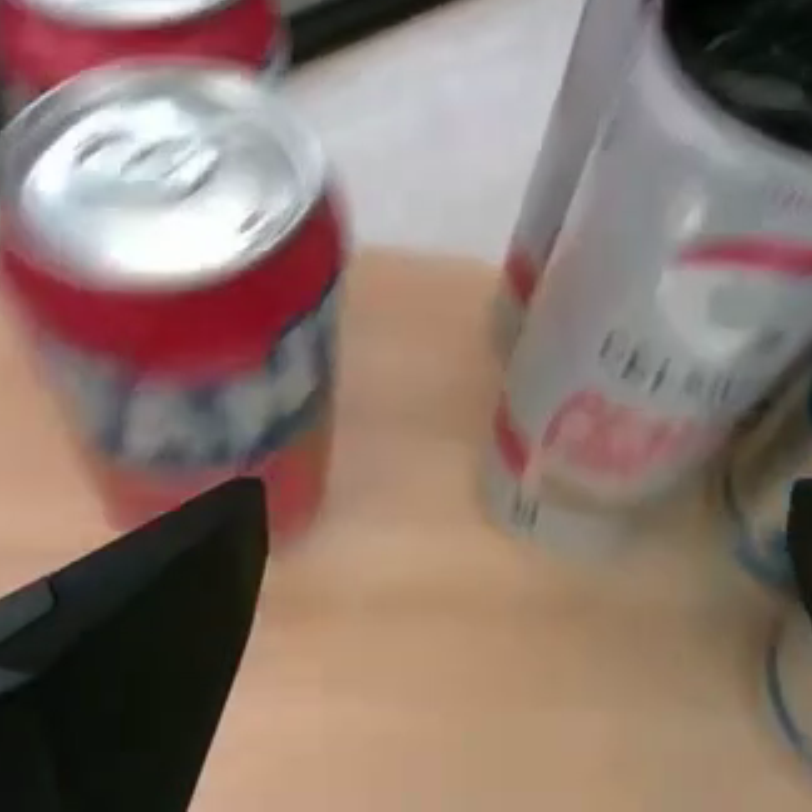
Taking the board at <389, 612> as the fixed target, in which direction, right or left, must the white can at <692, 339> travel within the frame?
left
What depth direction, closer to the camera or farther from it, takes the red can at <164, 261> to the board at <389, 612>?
farther
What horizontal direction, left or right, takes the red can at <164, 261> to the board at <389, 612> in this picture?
right
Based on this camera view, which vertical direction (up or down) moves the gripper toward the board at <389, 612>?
down
